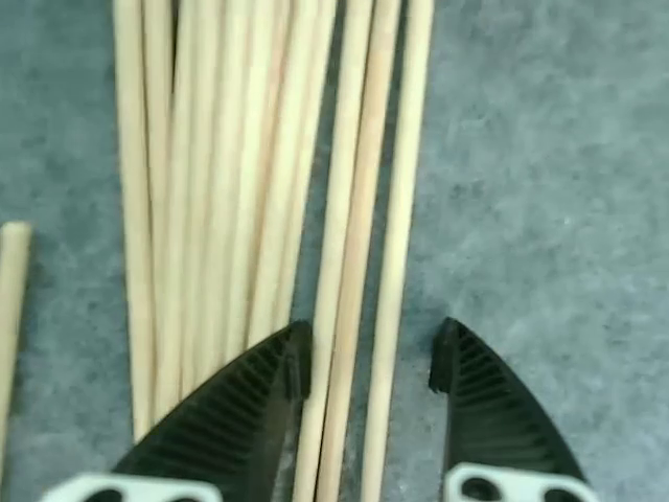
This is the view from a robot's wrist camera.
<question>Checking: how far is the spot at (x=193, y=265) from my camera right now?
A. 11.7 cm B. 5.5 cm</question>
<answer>A. 11.7 cm</answer>
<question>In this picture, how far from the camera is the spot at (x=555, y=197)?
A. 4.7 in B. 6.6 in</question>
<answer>A. 4.7 in</answer>
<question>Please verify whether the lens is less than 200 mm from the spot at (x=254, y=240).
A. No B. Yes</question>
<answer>B. Yes</answer>
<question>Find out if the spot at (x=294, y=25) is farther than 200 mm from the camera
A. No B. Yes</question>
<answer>A. No</answer>
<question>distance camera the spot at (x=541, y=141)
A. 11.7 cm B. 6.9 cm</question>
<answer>A. 11.7 cm</answer>
